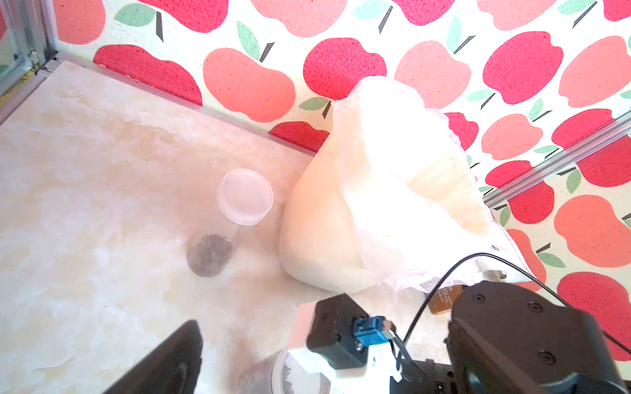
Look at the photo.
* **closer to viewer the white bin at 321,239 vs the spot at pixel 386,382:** the spot at pixel 386,382
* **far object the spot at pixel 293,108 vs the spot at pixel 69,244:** the spot at pixel 293,108
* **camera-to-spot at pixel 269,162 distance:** 54 centimetres
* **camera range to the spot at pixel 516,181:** 81 centimetres
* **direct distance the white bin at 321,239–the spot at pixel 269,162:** 26 centimetres
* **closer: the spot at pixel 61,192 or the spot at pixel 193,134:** the spot at pixel 61,192
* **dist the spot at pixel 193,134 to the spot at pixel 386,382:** 47 centimetres
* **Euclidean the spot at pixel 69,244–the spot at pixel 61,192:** 7 centimetres
